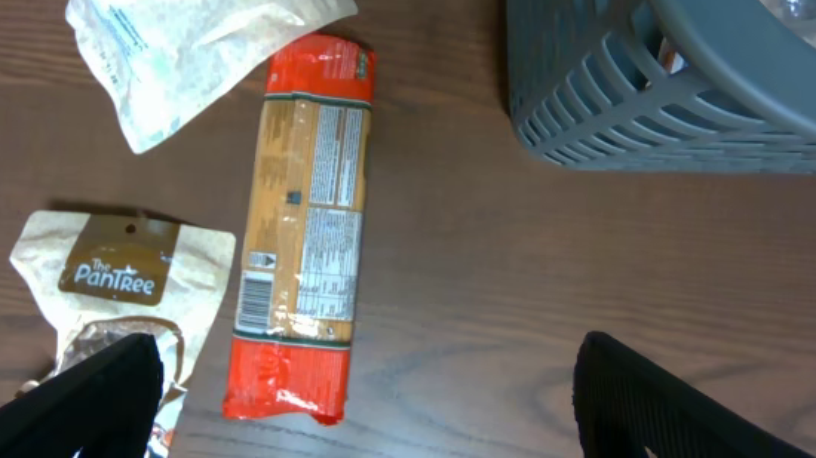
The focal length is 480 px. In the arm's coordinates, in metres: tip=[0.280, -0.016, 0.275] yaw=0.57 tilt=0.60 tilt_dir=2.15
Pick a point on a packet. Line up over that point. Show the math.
Packet: at (288, 368)
Where the gripper would land: (352, 288)
Error right in the image ≈ -0.045 m
Error up in the image ≈ -0.057 m
Image right, in the arm's axes = (cos(yaw), sin(yaw)) = (cos(0.57), sin(0.57)) = (0.842, 0.540)
Image up, in the arm's axes = (-sin(yaw), cos(yaw)) = (-0.540, 0.842)
Move = error right × image right + error up × image up = -0.045 × (0.842, 0.540) + (-0.057) × (-0.540, 0.842) = (-0.007, -0.072) m
Target = tip + move = (0.280, -0.016) + (-0.007, -0.072) = (0.273, -0.088) m
Distance to move = √((-0.007)² + (-0.072)²) = 0.072 m
Lined up before the move (within 0.02 m)? 0.072 ≥ 0.02, so no
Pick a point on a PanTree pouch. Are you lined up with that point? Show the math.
PanTree pouch: at (123, 274)
Where the gripper would land: (352, 288)
Error right in the image ≈ -0.165 m
Error up in the image ≈ 0.007 m
Image right, in the arm's axes = (cos(yaw), sin(yaw)) = (cos(0.57), sin(0.57)) = (0.842, 0.540)
Image up, in the arm's axes = (-sin(yaw), cos(yaw)) = (-0.540, 0.842)
Move = error right × image right + error up × image up = -0.165 × (0.842, 0.540) + 0.007 × (-0.540, 0.842) = (-0.143, -0.083) m
Target = tip + move = (0.280, -0.016) + (-0.143, -0.083) = (0.137, -0.099) m
Distance to move = √((-0.143)² + (-0.083)²) = 0.165 m
Lined up (within 0.02 m)? 0.165 ≥ 0.02, so no
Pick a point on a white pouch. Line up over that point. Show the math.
White pouch: at (180, 21)
Where the gripper would land: (352, 288)
Error right in the image ≈ -0.133 m
Error up in the image ≈ 0.200 m
Image right, in the arm's axes = (cos(yaw), sin(yaw)) = (cos(0.57), sin(0.57)) = (0.842, 0.540)
Image up, in the arm's axes = (-sin(yaw), cos(yaw)) = (-0.540, 0.842)
Move = error right × image right + error up × image up = -0.133 × (0.842, 0.540) + 0.200 × (-0.540, 0.842) = (-0.220, 0.097) m
Target = tip + move = (0.280, -0.016) + (-0.220, 0.097) = (0.060, 0.081) m
Distance to move = √((-0.220)² + 0.097²) = 0.240 m
Lined up before the move (within 0.02 m)? 0.240 ≥ 0.02, so no
